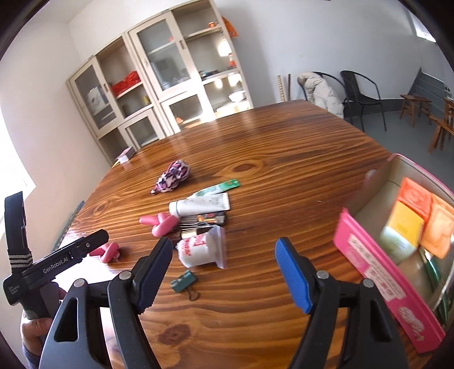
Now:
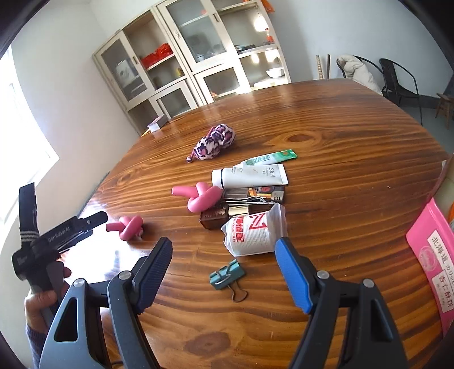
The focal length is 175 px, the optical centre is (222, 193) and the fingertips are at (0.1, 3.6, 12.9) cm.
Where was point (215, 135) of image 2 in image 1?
[173, 171]
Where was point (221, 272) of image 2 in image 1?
[179, 279]
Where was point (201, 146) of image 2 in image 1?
[162, 181]
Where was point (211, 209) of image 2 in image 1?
[169, 233]
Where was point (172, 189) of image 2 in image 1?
[140, 219]
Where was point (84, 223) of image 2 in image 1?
[83, 248]
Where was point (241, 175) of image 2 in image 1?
[192, 205]
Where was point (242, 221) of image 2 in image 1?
[189, 240]
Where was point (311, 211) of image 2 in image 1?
[246, 229]
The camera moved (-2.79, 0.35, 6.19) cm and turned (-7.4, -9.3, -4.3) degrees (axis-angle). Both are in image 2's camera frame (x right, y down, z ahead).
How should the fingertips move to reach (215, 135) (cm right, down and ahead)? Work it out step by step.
In image 1: (173, 171)
Lens distortion: too large to triangulate
Depth ≈ 31.0 cm
Right of the camera ≈ -1.3 cm
Down from the camera ≈ -10.7 cm
From the fingertips = (right, down, depth) − fingertips = (-1.3, -10.7, 31.0) − (0.1, 3.6, 12.9) = (-1.4, -14.3, 18.1) cm
Between the fingers? no
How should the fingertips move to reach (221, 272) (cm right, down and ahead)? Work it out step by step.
In image 1: (179, 279)
Lens distortion: too large to triangulate
Depth ≈ 15.9 cm
Right of the camera ≈ -0.1 cm
Down from the camera ≈ 7.7 cm
From the fingertips = (right, down, depth) − fingertips = (-0.1, 7.7, 15.9) − (0.1, 3.6, 12.9) = (-0.2, 4.1, 3.0) cm
Between the fingers? no
